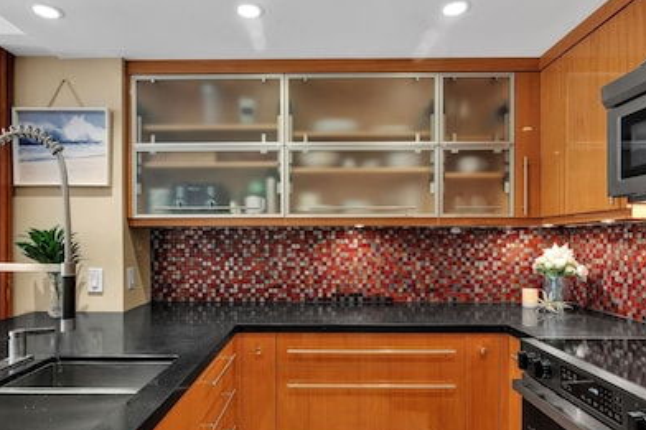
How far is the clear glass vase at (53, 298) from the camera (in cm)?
257.6
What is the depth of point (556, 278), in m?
2.684
